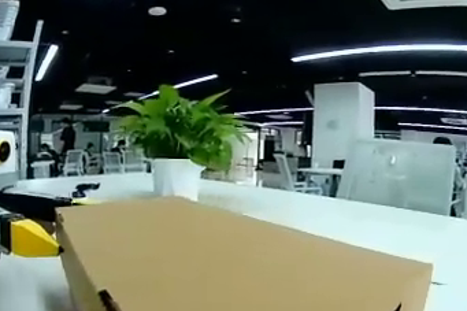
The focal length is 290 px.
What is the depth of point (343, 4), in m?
2.425
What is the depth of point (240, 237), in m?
0.170
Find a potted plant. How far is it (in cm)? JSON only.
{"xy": [175, 137], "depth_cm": 73.2}
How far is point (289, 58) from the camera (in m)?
4.170
